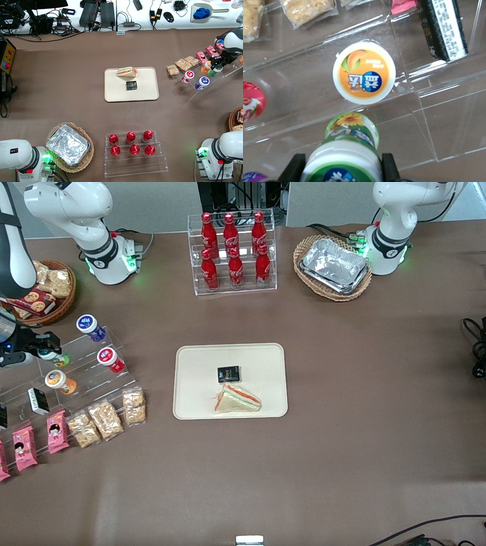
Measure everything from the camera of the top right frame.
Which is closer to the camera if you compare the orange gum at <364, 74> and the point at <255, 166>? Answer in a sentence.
The nearer to the camera, of the orange gum at <364, 74> and the point at <255, 166>, is the orange gum at <364, 74>.
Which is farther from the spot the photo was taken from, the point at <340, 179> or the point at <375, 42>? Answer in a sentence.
In terms of distance to the camera, between the point at <340, 179> and the point at <375, 42> the larger belongs to the point at <375, 42>.
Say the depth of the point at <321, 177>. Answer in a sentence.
The distance between the lens and the point at <321, 177> is 5 inches.
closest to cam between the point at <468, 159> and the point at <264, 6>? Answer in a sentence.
For the point at <468, 159> versus the point at <264, 6>, closer to the camera is the point at <264, 6>.
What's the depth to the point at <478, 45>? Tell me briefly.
The point at <478, 45> is at a depth of 13 inches.
